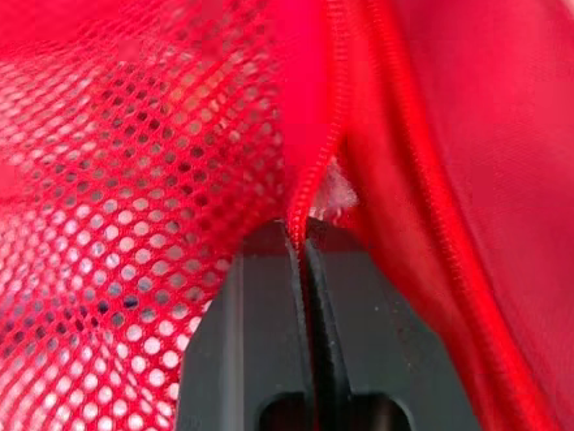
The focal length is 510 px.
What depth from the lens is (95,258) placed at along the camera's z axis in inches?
4.03

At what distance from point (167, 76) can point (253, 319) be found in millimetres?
67

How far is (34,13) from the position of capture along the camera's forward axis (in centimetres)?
13.2

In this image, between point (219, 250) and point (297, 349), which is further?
point (219, 250)

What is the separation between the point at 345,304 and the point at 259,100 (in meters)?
0.054

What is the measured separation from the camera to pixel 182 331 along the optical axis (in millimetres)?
96

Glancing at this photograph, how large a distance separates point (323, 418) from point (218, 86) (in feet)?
0.229

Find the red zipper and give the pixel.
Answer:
(314, 68)

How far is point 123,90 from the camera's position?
11.4cm

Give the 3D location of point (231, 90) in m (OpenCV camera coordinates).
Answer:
(-0.012, -0.027, 0.108)

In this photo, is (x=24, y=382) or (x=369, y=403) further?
(x=24, y=382)

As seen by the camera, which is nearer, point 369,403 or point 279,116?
point 369,403

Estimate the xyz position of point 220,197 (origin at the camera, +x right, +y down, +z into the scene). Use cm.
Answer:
(-1.3, -0.4, 10.3)

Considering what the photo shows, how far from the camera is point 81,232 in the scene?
0.104 metres

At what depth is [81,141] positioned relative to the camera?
0.112 m

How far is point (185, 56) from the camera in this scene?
11.1cm

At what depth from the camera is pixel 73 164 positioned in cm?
11.1

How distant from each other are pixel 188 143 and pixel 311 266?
0.149 feet
